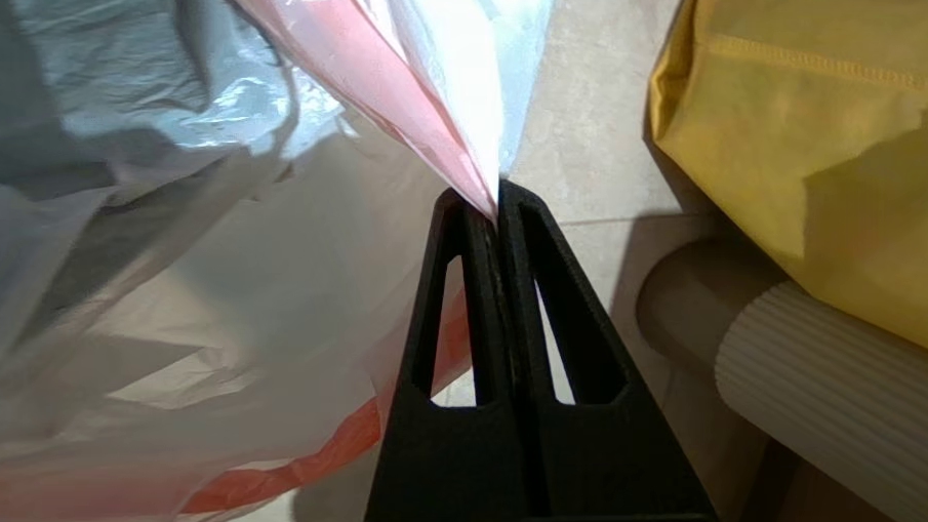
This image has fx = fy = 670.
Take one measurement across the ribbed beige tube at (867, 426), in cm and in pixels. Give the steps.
True size ≈ 12.0 cm
Opposite edges: (839, 482), (909, 344)
Size in the image = √((909 − 839)² + (482 − 344)²) = 155 px
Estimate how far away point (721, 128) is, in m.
0.52
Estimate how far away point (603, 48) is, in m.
0.52
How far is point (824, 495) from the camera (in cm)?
84.4
